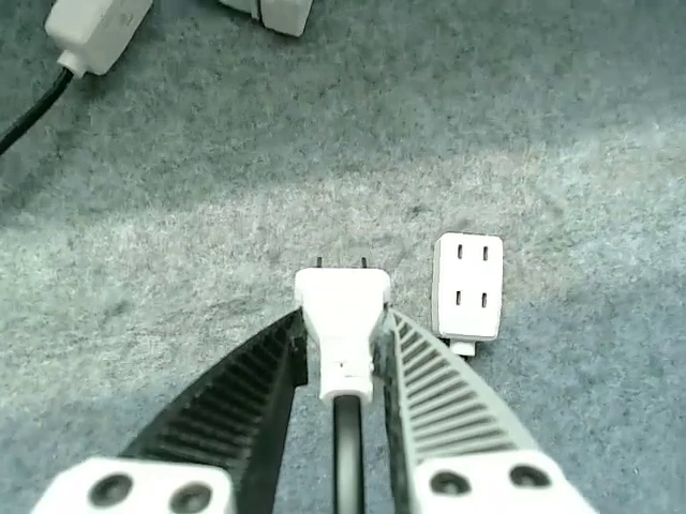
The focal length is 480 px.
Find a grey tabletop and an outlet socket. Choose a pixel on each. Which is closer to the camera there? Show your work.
Grey tabletop: at (536, 129), depth ≈ 26.7 cm
Outlet socket: at (468, 285), depth ≈ 22.4 cm
Depths: 22.4 < 26.7
Closer to the camera: outlet socket
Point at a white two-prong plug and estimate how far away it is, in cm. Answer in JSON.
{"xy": [340, 295], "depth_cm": 13.1}
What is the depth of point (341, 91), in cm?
24.8
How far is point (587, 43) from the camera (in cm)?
28.4
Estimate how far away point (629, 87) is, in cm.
28.5
